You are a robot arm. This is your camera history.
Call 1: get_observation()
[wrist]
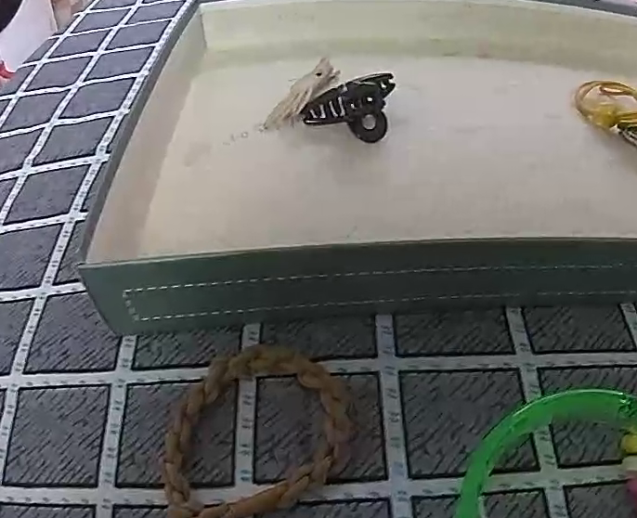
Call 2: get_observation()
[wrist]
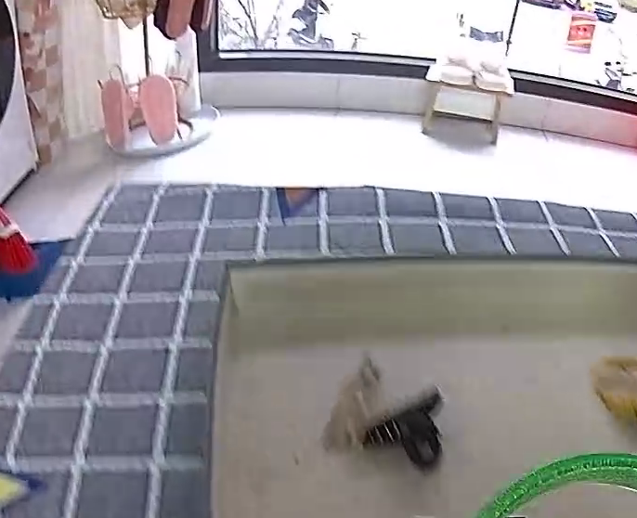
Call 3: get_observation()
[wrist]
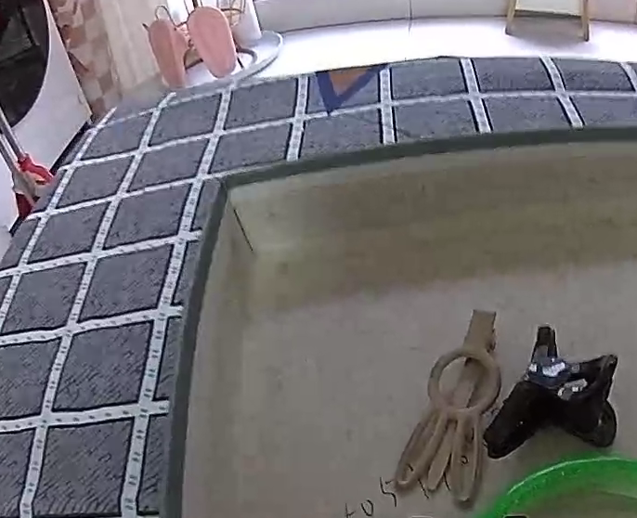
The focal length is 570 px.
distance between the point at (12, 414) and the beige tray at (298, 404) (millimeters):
116
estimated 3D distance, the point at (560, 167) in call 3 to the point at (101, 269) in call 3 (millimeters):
182
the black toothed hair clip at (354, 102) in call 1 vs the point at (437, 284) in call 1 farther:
black toothed hair clip at (354, 102) in call 1
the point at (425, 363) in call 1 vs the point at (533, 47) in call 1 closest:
point at (425, 363) in call 1
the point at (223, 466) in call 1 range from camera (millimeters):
152
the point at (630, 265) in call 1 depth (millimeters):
162
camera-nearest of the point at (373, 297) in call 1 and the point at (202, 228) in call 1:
point at (373, 297) in call 1
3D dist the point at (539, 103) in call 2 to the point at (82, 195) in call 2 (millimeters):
1519
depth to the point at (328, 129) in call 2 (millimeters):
1863
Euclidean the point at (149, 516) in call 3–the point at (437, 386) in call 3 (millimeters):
92
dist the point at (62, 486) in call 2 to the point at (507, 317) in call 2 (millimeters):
260
